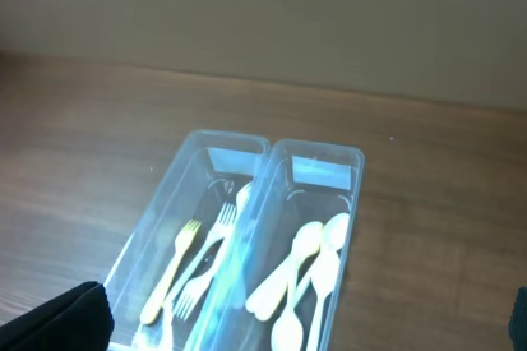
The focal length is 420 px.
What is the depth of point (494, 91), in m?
0.720
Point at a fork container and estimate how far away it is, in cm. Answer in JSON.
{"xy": [218, 160], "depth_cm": 66.2}
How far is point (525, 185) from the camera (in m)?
0.631
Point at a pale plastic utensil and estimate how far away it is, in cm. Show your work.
Pixel: (267, 295)
Opposite edges: (255, 313), (321, 224)
Apparent size = √((321 − 255)² + (313 − 224)²) = 111 px
Physical size ≈ 15.3 cm
Distance = focal length × physical size / apparent size = 420 × 15.3 / 111 = 57.9 cm
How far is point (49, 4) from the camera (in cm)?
84.3
